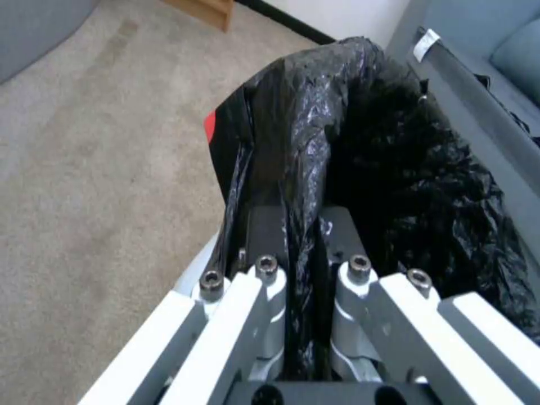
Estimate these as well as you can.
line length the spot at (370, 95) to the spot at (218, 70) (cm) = 84.7
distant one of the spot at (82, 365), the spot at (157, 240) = spot at (157, 240)
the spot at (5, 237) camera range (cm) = 41.5
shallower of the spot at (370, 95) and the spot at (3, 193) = spot at (370, 95)
